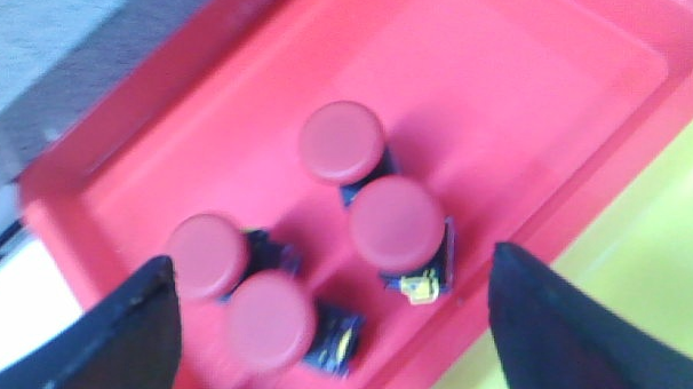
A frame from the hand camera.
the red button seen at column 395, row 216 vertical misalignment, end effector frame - Down 3.4 cm.
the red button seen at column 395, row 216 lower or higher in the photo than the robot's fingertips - Higher.
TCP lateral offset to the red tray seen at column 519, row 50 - Right 10.2 cm.
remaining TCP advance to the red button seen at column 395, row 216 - 9.5 cm.
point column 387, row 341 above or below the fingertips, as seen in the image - Below.
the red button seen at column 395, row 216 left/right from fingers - Right 2.3 cm.
